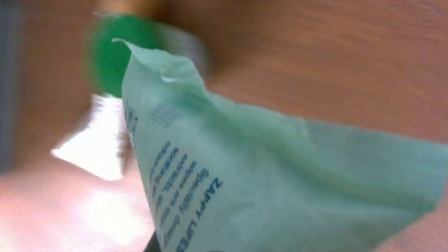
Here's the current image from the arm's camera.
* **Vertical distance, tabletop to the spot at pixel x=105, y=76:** 8.3 cm
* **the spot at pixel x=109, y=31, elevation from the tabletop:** 8.3 cm
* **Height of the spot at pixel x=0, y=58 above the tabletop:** 2.9 cm
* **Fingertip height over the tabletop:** 16.3 cm
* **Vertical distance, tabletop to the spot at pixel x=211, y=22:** 0.0 cm
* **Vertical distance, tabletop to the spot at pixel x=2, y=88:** 2.1 cm
